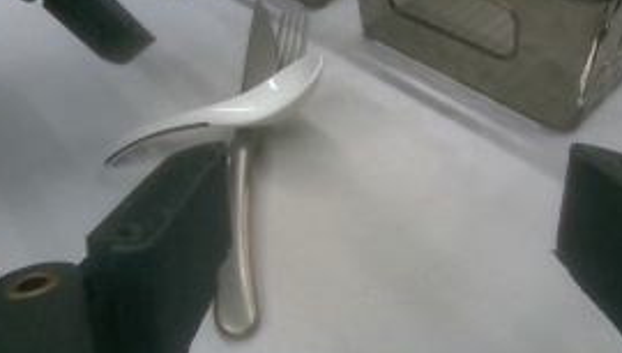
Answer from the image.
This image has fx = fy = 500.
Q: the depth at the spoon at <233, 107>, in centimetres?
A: 25.7
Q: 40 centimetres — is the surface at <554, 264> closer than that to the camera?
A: yes
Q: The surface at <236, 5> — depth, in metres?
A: 0.376
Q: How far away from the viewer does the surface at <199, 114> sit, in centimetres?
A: 26.1
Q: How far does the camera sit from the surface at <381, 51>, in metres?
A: 0.309
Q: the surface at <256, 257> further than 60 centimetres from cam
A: no
